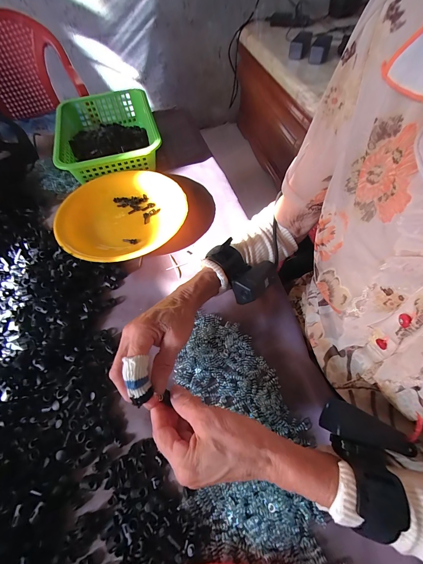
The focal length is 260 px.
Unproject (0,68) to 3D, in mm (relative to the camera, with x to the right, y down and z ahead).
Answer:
(-801, -813, 971)

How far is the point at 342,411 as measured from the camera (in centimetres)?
23.8

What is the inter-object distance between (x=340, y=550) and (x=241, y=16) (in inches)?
74.83

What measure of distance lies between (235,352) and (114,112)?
2.358 feet

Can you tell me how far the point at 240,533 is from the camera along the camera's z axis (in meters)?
0.27

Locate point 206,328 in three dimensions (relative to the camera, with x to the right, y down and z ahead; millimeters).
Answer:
(-8, 70, 384)

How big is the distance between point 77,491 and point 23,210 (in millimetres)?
514

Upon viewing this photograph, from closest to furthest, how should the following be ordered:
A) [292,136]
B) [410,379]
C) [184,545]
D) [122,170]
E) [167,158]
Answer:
[410,379], [184,545], [122,170], [167,158], [292,136]

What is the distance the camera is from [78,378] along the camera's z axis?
1.131 ft

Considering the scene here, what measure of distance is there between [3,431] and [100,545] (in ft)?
0.57

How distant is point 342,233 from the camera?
10.07 inches

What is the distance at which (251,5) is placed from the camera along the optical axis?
4.146ft

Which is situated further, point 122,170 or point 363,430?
point 122,170

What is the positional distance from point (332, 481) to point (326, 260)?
0.20 metres

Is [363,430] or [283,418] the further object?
[283,418]

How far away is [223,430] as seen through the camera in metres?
0.21

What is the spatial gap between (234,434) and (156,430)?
74mm

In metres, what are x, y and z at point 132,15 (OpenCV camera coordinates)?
(-0.371, -1.256, 1.206)

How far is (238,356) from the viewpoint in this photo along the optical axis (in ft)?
1.20

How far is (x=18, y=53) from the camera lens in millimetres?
954

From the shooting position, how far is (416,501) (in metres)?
0.20

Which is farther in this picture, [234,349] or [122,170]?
[122,170]

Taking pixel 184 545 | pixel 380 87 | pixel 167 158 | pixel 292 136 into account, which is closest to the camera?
pixel 380 87
